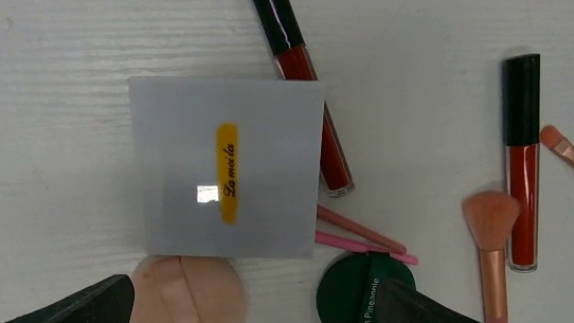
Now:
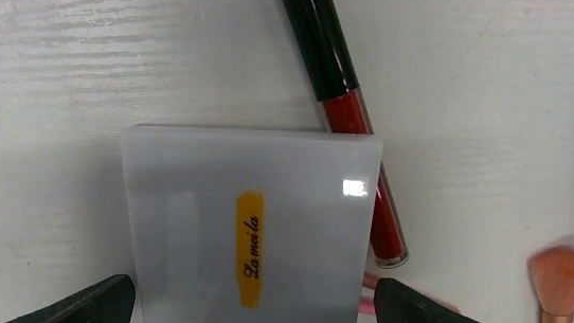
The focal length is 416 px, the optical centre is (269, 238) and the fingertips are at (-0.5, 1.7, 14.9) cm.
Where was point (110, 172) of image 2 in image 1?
[117, 110]
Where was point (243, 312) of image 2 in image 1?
[223, 227]
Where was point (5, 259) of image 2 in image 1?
[30, 183]
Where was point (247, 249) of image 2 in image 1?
[225, 171]
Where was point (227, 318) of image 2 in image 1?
[210, 232]
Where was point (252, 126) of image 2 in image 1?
[227, 78]
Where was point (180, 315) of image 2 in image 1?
[171, 230]
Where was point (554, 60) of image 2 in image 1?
[461, 31]
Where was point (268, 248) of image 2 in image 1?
[242, 172]
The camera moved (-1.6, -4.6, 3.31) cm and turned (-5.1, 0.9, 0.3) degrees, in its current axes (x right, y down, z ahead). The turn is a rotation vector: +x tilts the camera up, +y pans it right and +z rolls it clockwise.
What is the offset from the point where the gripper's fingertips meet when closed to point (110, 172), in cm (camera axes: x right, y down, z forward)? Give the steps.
Match in image 1: (117, 110)
Lens distortion: small
With the camera's turn undone = (117, 110) rotated by (5.1, -0.9, -0.3) degrees = (104, 68)
Parallax in y = 68 - 172 = -104 px
Pixels from centre = 68 - 238 = -170 px
Depth = (focal length * move down - pixels from centre * move ahead) / parallax = (416 * (-4.6) - (-170) * 3.31) / (-104) = (-1913.6 - (-562.7)) / (-104) = -1350.9 / (-104) = 13.0 cm
Right of the camera = (x - centre x) * depth / focal length = (110 - 269) * 13.0 / 416 = -5.0 cm
Down from the camera = (y - centre y) * depth / focal length = (172 - 238) * 13.0 / 416 = -2.1 cm
From the fingertips = (right, down, depth) - fingertips = (-5.0, -2.1, 13.0) - (-0.5, 1.7, 14.9) = (-4.5, -3.8, -1.9) cm
Between the fingers? no
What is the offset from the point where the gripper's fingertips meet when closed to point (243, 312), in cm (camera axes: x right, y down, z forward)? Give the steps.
Match in image 1: (223, 227)
Lens distortion: small
With the camera's turn undone = (223, 227) rotated by (5.1, -0.9, -0.3) degrees = (216, 190)
Parallax in y = 190 - 312 = -122 px
Pixels from centre = 190 - 238 = -48 px
Depth = (focal length * move down - pixels from centre * move ahead) / parallax = (416 * (-4.6) - (-48) * 3.31) / (-122) = (-1913.6 - (-158.88)) / (-122) = -1754.72 / (-122) = 14.4 cm
Right of the camera = (x - centre x) * depth / focal length = (243 - 269) * 14.4 / 416 = -0.9 cm
Down from the camera = (y - centre y) * depth / focal length = (312 - 238) * 14.4 / 416 = 2.6 cm
From the fingertips = (right, down, depth) - fingertips = (-0.9, 2.6, 14.4) - (-0.5, 1.7, 14.9) = (-0.4, 0.9, -0.5) cm
Between the fingers? yes
